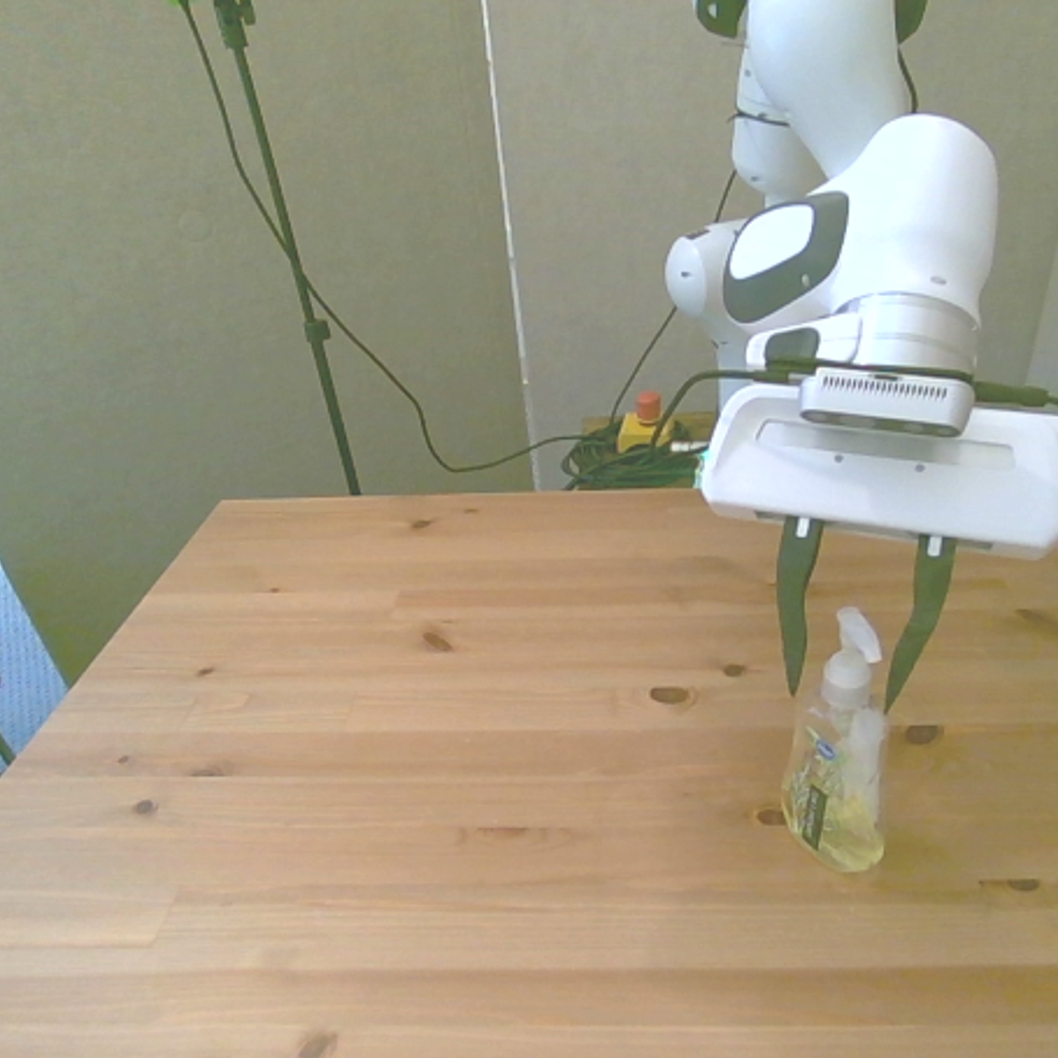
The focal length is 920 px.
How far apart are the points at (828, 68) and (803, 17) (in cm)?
3.8
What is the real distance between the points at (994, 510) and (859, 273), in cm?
15.7
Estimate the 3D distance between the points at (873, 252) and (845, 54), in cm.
22.4
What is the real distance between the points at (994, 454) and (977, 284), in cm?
10.2
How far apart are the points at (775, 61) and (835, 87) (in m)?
0.047
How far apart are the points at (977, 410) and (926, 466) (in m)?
0.041
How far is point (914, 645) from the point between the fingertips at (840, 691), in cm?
4.8
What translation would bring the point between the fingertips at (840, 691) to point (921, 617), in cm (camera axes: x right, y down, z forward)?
4.0, -4.2, -1.4
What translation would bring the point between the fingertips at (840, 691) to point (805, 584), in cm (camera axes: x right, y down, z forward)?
-1.8, -5.9, 0.8
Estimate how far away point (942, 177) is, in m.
0.512
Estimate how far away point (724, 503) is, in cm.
54.1
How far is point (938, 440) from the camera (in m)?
0.507
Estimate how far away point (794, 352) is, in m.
0.524
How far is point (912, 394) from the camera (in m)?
0.504
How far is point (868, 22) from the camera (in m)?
0.659
